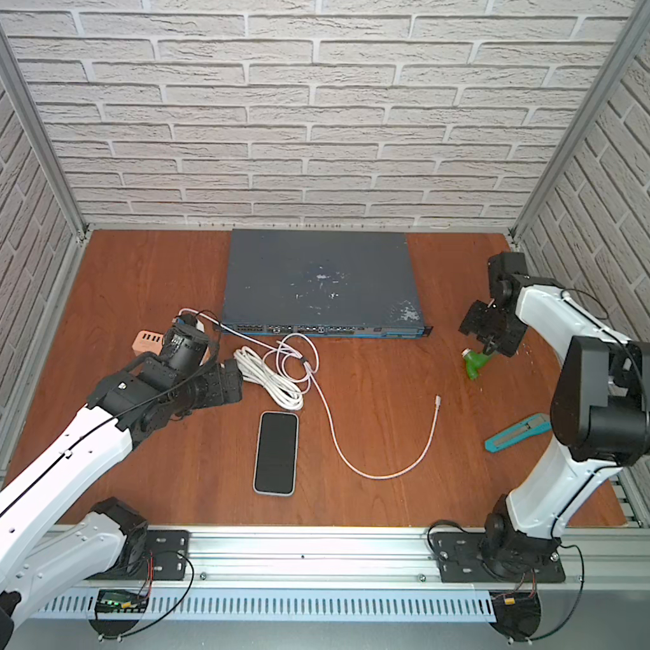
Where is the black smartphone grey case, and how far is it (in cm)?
(275, 470), 83.6 cm
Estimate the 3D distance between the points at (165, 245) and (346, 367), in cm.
55.9
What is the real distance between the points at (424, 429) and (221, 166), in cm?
73.7
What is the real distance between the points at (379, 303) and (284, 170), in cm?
39.3
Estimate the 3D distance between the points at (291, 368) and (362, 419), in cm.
17.5
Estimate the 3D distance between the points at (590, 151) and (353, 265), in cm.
56.3
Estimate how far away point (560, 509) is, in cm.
59.5
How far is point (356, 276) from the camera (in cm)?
108.5
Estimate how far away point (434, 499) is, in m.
0.816
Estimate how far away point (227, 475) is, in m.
0.841
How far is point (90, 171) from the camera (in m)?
1.134
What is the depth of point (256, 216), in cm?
124.2
